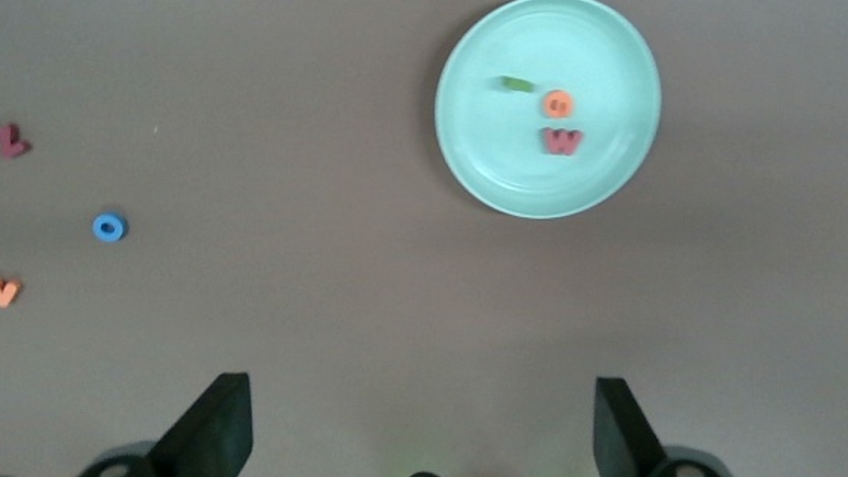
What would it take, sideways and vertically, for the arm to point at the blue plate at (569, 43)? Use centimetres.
Right by 10.4 cm / up by 13.6 cm

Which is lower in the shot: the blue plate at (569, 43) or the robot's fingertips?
The robot's fingertips

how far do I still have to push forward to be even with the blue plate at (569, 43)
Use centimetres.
Roughly 36.3 cm

